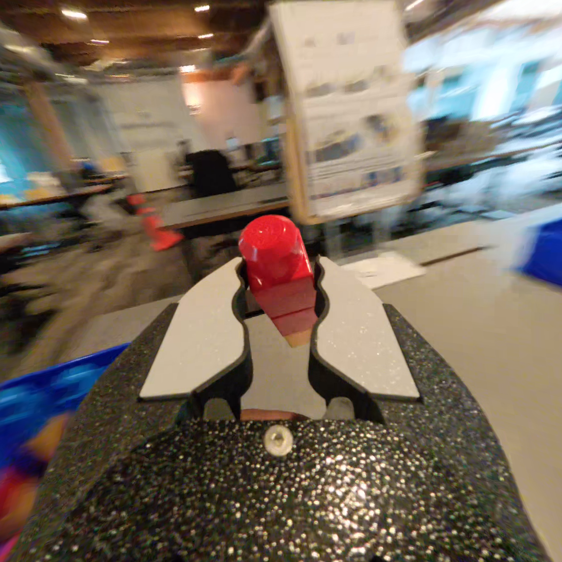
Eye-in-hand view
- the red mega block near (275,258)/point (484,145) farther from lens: point (484,145)
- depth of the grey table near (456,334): 42 centimeters
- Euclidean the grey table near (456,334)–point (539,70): 785 centimeters
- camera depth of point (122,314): 59 centimeters
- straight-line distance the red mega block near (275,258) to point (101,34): 679 centimeters
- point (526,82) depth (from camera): 490 centimeters
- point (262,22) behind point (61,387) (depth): 413 centimeters
